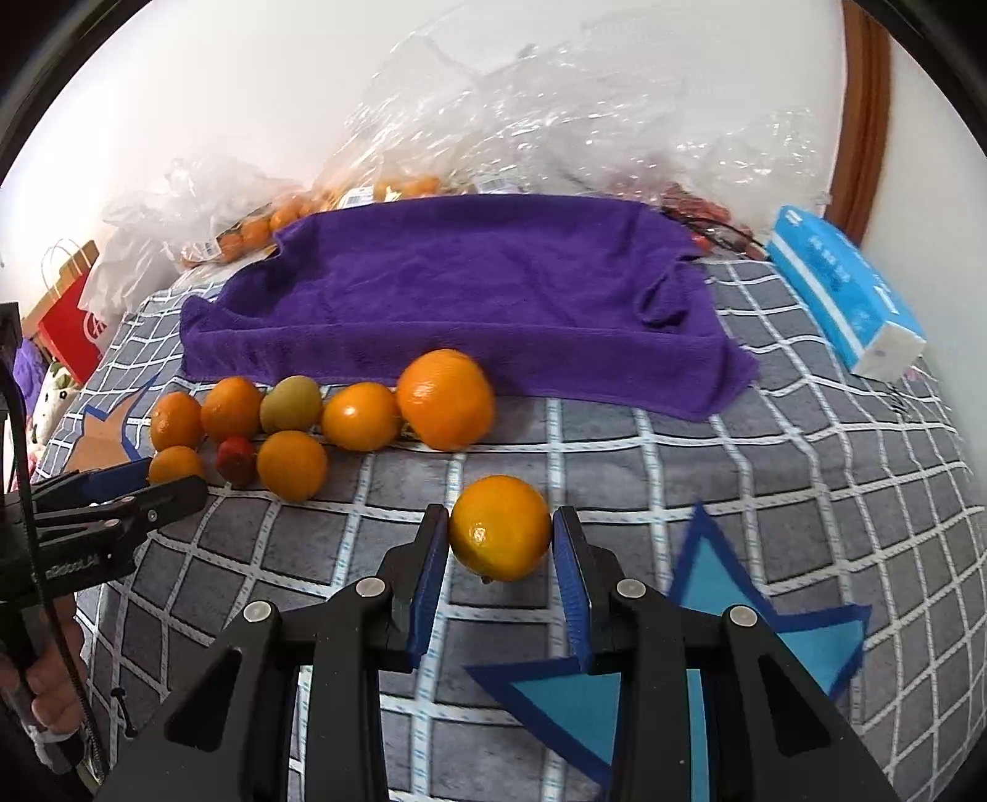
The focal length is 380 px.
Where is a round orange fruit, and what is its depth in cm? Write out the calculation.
Location: (447, 402)
Opposite edges: (419, 358), (474, 441)
Size in the image = √((474 − 419)² + (441 − 358)²) = 100 px
True size ≈ 4.2 cm
Depth = focal length × true size ÷ size in the image = 380 × 4.2 ÷ 100 = 16.0 cm
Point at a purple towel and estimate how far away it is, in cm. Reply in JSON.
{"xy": [570, 296], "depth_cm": 23.3}
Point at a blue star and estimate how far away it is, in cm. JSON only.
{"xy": [567, 708], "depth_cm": 9.4}
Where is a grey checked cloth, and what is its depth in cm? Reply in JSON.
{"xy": [776, 472], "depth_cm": 14.0}
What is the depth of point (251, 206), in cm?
32.2
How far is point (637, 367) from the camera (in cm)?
16.6
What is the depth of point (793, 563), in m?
0.12
